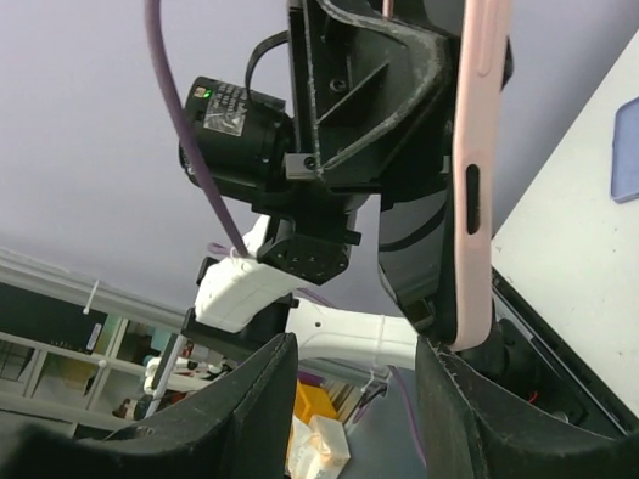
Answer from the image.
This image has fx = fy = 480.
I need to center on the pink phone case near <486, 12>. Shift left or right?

right

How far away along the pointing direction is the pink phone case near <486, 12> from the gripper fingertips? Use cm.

4.5

